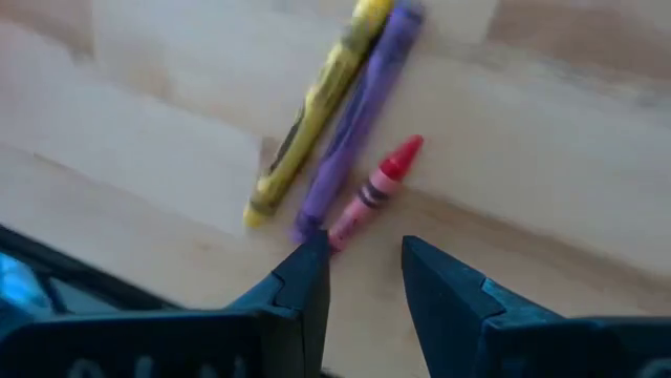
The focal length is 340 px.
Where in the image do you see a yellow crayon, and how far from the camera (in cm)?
[309,116], 9.9 cm

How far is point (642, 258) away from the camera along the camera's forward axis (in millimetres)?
93

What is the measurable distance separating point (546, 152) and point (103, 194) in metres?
0.168

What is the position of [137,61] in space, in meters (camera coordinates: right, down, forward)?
(-0.070, -0.044, 0.117)

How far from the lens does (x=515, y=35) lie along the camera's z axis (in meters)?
0.083

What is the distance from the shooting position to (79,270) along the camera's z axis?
170mm

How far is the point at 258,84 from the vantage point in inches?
4.21

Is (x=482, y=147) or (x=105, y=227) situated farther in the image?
(x=105, y=227)

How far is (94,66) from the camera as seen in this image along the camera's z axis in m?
0.122

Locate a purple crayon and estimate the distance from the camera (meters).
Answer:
(356, 116), 0.095 meters

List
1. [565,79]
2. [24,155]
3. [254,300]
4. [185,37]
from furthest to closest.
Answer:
[24,155] → [185,37] → [565,79] → [254,300]

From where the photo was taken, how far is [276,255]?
0.130 metres

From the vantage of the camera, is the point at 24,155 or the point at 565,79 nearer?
the point at 565,79

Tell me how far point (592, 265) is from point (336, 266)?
0.080 meters

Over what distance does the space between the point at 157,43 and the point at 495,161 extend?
11.3 cm

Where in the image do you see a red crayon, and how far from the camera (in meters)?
(374, 191), 0.105 meters

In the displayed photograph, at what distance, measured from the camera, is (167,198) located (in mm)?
136

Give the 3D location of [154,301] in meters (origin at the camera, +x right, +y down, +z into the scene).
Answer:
(-0.089, 0.054, 0.162)

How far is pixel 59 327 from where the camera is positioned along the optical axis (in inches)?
1.37

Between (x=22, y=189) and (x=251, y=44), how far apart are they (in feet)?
0.472
